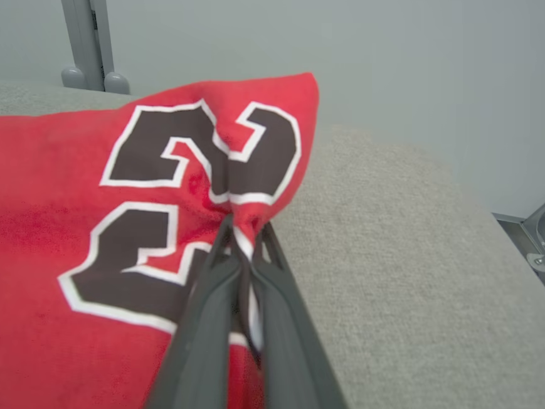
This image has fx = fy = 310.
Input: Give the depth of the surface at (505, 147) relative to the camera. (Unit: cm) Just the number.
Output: 59.6
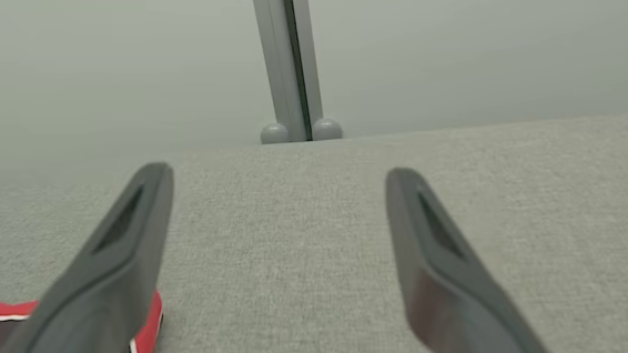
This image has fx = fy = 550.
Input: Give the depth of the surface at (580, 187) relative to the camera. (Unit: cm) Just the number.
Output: 32.1
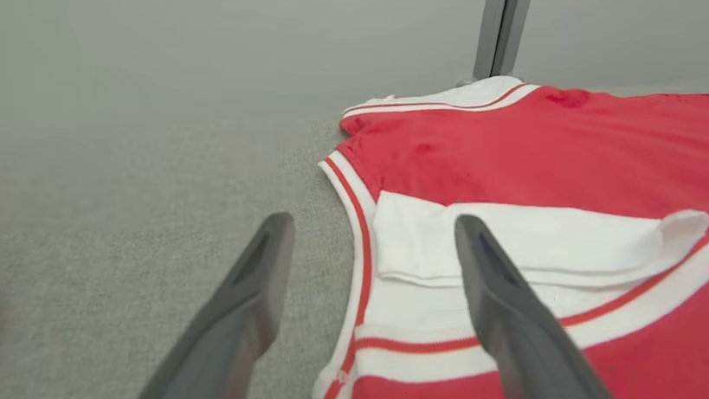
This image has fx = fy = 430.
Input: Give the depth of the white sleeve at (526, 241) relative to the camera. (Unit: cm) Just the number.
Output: 17.9
